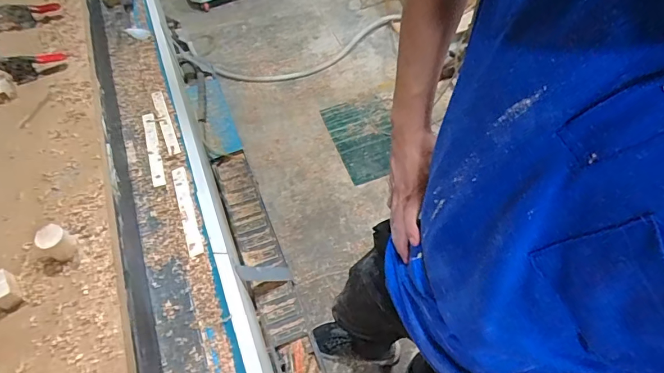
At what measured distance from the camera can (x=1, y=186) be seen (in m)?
0.686

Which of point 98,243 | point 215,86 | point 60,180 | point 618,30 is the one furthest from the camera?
point 215,86

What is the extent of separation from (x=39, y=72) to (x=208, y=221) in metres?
0.671

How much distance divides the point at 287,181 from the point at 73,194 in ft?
3.839

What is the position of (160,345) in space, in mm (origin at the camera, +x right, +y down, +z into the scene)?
(-271, 251, 658)

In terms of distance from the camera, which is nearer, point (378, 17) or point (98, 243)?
point (98, 243)

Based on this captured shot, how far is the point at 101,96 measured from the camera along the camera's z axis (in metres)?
0.888

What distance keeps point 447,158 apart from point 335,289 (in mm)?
1221

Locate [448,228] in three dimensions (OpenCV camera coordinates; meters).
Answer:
(0.111, 0.040, 0.394)

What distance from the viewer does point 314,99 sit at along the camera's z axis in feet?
6.840

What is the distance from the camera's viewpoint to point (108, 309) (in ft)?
1.832

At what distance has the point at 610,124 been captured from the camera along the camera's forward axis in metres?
0.223

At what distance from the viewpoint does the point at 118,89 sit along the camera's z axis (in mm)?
1020

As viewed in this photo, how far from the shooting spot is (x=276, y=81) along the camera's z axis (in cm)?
219.9

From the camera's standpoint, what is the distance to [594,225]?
0.817 ft

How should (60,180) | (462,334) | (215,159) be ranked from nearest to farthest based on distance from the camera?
(462,334) → (60,180) → (215,159)

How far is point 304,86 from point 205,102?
21.02 inches

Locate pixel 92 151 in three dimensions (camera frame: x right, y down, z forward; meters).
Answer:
(-0.413, -0.060, 0.718)

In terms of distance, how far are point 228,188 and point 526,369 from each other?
56.11 inches

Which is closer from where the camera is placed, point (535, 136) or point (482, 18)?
point (535, 136)

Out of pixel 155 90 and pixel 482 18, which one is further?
pixel 155 90

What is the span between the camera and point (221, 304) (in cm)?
70.2

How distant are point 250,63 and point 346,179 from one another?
97.4cm
